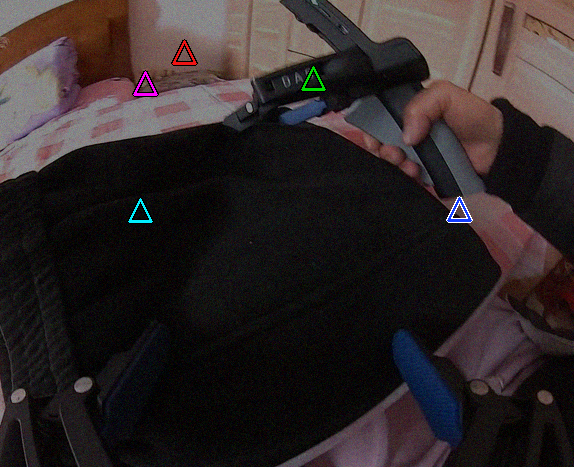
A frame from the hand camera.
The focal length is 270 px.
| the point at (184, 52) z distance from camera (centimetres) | 139.9 |
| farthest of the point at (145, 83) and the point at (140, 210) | point at (145, 83) |
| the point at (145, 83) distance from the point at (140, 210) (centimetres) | 163.4 |
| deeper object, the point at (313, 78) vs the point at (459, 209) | point at (459, 209) |
